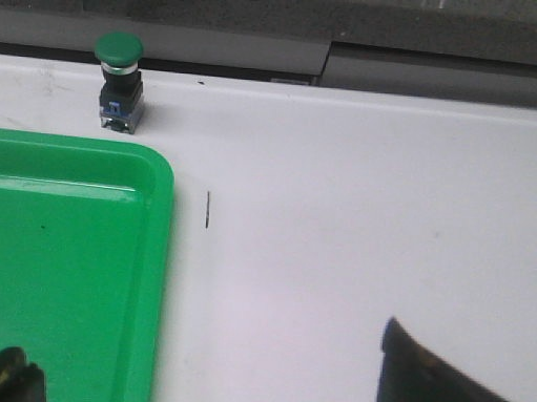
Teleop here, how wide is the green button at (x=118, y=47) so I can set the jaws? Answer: Around 1.4 inches.
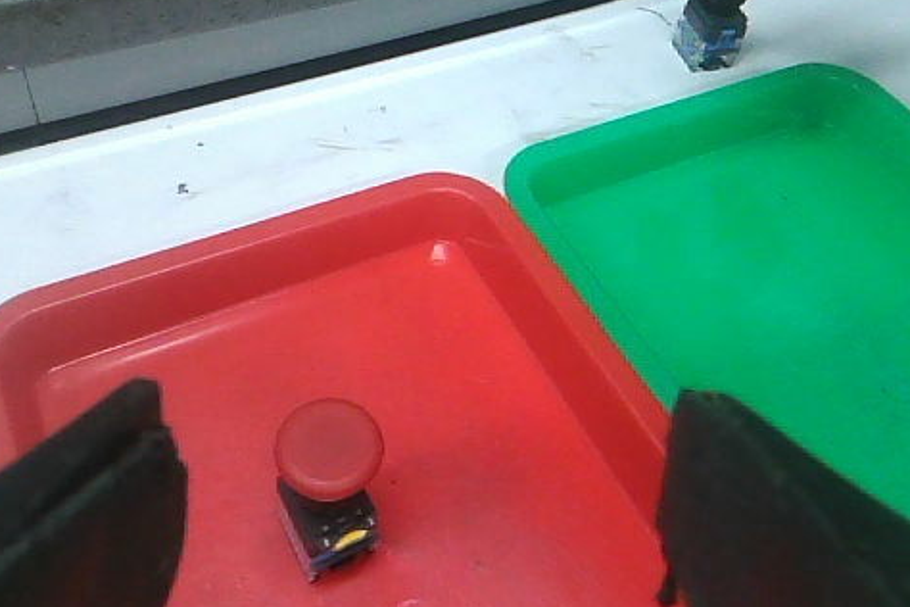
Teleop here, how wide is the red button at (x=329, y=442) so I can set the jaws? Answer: Around 1.5 inches.
